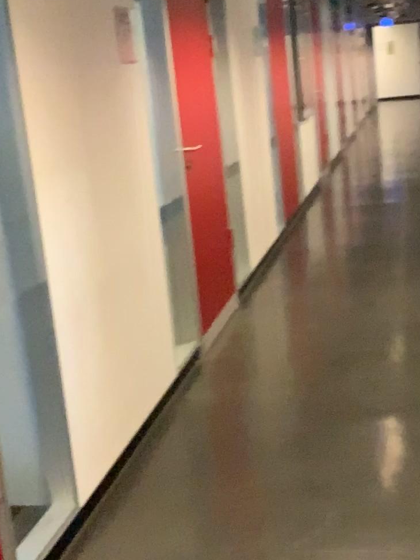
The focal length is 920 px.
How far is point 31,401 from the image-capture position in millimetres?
3020

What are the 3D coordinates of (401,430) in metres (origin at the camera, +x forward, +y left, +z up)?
(3.55, -0.74, -0.58)

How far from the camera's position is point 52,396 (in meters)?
2.96

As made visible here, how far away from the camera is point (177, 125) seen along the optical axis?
4486 millimetres

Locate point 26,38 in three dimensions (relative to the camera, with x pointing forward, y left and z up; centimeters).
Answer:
(279, 55, 72)

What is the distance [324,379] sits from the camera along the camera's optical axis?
4214 millimetres

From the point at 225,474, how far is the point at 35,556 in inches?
31.0

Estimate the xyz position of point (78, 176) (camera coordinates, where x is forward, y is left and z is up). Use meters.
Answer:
(3.16, 0.44, 0.35)

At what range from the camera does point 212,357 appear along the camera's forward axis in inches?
185

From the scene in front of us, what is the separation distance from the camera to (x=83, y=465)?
3148mm

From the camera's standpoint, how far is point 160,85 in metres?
4.20

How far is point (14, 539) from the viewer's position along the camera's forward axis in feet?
9.36

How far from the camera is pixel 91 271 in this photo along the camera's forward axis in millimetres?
3249
